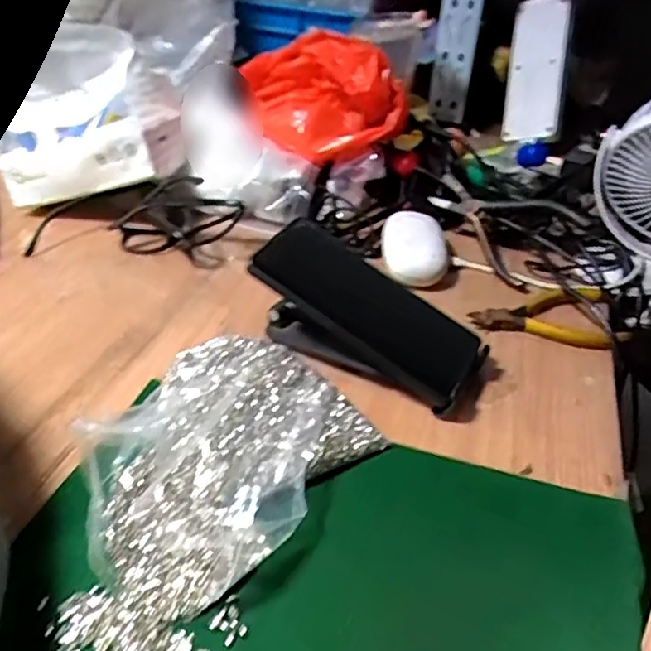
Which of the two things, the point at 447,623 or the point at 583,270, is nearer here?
the point at 447,623

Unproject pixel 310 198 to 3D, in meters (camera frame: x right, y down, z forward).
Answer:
(-0.015, -0.122, 0.602)

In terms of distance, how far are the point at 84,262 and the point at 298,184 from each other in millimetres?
209

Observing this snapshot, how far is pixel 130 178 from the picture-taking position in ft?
1.879

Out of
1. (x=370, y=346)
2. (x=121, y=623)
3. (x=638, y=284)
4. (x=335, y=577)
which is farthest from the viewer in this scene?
(x=638, y=284)

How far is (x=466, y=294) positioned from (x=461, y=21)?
44.0 centimetres

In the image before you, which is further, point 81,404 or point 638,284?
point 638,284

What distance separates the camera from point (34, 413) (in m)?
0.403

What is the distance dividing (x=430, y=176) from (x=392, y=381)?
30.6 centimetres

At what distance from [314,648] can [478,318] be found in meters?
0.293

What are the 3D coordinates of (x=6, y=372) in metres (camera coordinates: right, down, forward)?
(-0.222, 0.033, 0.435)

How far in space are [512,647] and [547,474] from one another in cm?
11.6

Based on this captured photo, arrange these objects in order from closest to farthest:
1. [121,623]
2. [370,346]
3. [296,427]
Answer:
[121,623] < [296,427] < [370,346]

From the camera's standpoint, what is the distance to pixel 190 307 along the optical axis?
19.71 inches

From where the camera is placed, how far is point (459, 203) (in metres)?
0.605

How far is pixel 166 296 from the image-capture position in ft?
1.661

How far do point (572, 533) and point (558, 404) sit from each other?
0.362 feet

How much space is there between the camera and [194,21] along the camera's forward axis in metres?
0.807

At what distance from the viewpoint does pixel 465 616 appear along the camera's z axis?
309mm

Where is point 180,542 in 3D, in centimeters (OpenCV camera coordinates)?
(-7.5, 11.2, 32.3)

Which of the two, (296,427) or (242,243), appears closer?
(296,427)

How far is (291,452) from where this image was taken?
0.361 m

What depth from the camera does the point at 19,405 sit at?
408 mm
